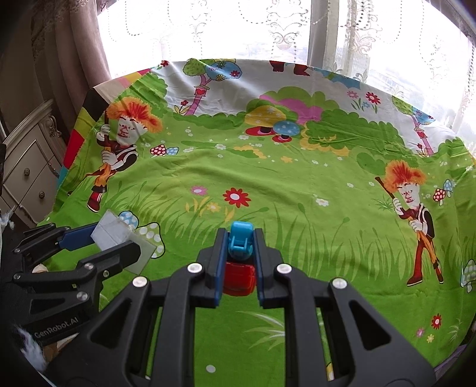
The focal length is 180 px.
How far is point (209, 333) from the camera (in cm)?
13.9
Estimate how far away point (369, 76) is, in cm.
33.3
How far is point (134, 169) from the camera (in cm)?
28.8
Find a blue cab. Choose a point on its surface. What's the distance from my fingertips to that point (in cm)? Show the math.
Where the fingertips would meet: pixel (242, 235), depth ≈ 12.9 cm
Blue cab: pixel (240, 243), depth ≈ 12.1 cm
Ahead = object depth - fingertip depth = 12.1 - 12.9 = -0.8 cm
Right of the fingertips ≈ -0.1 cm
Down from the fingertips ≈ 0.3 cm
Total distance = sqrt(ahead^2 + right^2 + down^2) = sqrt((-0.8)^2 + (-0.1)^2 + 0.3^2) = 0.9 cm
